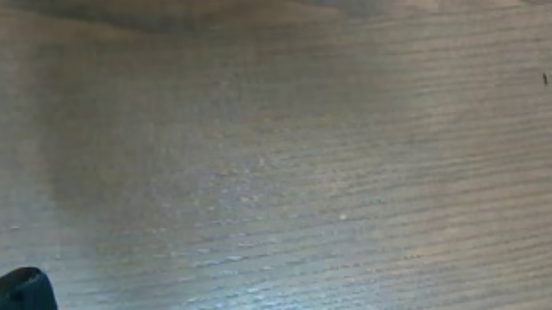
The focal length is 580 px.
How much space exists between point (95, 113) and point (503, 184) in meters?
0.173

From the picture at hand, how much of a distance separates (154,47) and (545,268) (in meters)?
0.193

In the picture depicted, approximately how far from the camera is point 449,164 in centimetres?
24.8

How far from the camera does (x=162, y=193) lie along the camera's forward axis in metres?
0.227

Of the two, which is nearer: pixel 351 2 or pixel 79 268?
pixel 79 268

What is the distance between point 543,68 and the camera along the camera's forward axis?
10.17 inches

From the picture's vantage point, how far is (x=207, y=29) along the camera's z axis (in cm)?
23.2

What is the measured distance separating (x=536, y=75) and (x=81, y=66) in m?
0.198

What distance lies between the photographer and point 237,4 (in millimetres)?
235

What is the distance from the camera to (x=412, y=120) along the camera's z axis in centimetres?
24.6

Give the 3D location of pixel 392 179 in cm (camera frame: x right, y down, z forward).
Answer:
(4.9, 1.0, 24.3)

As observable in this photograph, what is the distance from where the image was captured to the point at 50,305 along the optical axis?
0.103 metres

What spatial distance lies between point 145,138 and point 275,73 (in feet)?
0.186

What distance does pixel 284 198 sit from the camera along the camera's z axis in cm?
23.5

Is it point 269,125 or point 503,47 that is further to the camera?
point 503,47

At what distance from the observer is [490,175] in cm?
25.1

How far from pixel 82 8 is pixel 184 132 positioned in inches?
2.43

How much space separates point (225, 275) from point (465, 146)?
0.115m

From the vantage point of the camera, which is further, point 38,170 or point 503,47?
point 503,47

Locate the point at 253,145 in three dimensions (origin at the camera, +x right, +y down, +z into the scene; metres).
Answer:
(-0.008, -0.004, 0.234)

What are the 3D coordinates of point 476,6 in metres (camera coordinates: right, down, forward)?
(0.092, -0.068, 0.254)
